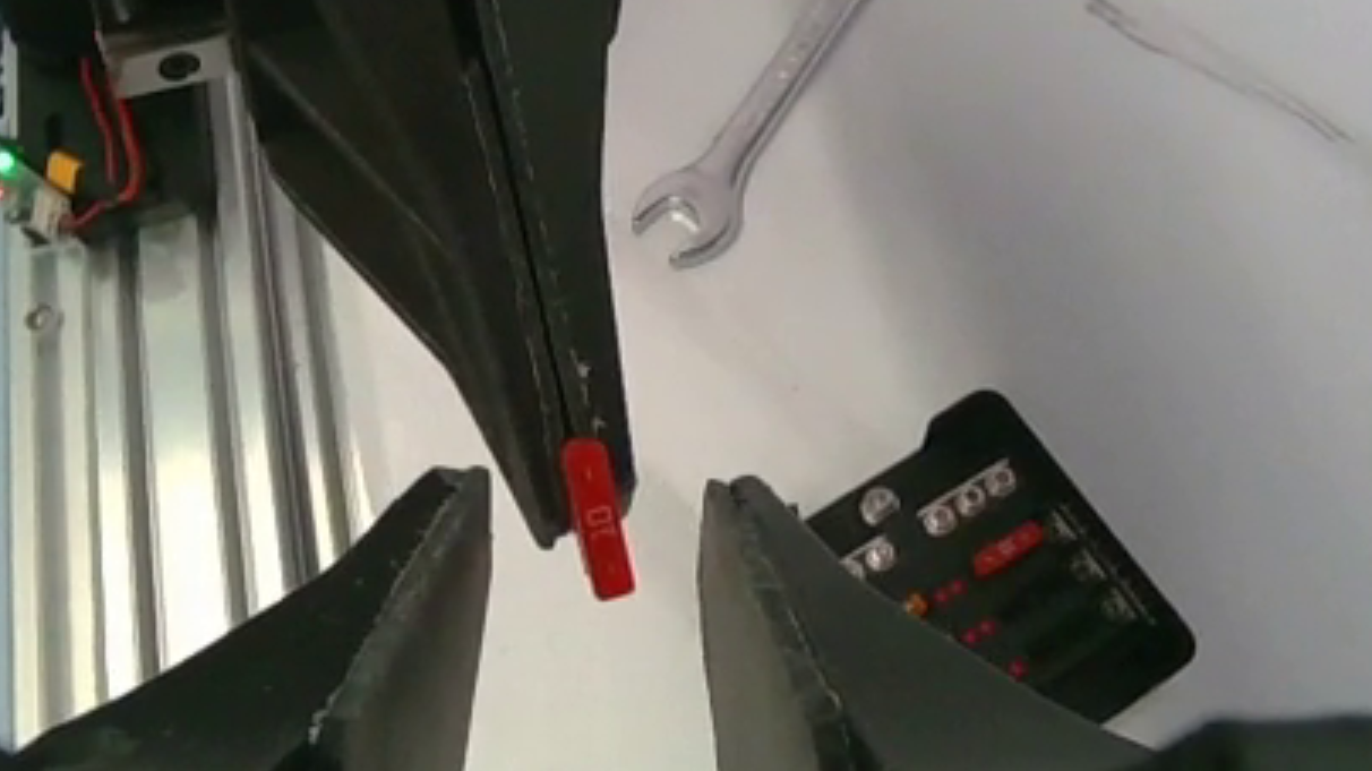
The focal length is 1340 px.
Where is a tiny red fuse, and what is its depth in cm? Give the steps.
Pixel: (589, 467)
Opposite edges: (583, 441), (611, 594)
Span in the image = sqrt((611 - 583)**2 + (594 - 441)**2) = 156 px
Actual span ~ 1.9 cm
Depth = focal length * actual span / span in the image = 1340 * 1.9 / 156 = 16.3 cm
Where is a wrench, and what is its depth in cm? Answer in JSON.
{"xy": [701, 195], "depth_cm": 44.0}
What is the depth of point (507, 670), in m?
0.384
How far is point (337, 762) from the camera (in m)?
0.072
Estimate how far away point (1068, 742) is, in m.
0.075
